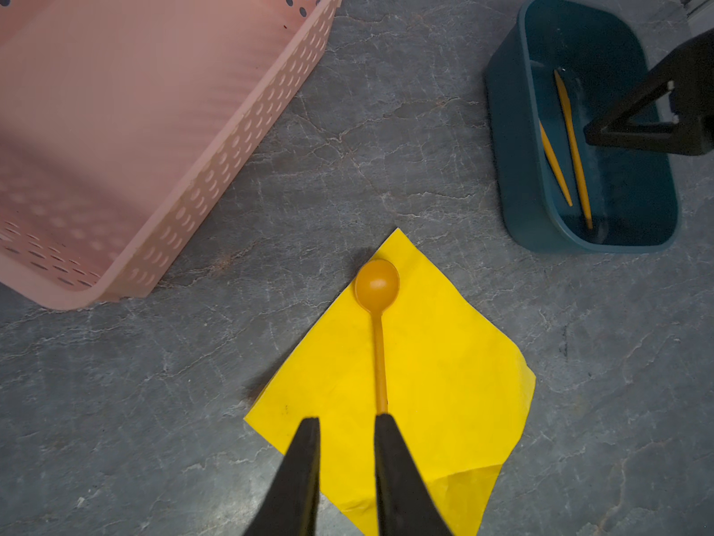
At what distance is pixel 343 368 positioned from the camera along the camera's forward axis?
254mm

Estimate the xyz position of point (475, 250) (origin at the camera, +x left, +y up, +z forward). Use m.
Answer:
(-0.120, 0.017, 0.314)

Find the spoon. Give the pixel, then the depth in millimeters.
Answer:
(378, 325), 266 millimeters

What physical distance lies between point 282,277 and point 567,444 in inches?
12.45

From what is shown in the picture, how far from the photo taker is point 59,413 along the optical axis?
0.647 ft

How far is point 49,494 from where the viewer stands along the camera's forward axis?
7.48 inches

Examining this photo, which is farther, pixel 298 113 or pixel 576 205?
pixel 576 205

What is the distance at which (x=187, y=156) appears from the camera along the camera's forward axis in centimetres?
24.3

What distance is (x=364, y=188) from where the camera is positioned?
289 mm

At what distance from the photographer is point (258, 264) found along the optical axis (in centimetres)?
25.0

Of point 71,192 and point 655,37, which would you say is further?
point 655,37

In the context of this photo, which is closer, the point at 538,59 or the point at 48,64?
the point at 48,64

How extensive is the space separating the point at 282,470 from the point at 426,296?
230 mm

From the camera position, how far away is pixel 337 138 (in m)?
0.288

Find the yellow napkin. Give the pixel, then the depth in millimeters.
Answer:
(440, 370), 279 millimeters

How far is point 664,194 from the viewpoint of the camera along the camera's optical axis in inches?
12.50

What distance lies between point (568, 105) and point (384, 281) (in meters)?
0.325

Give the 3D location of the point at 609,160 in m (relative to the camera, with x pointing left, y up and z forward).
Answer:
(-0.288, 0.116, 0.360)

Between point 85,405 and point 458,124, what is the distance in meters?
0.403
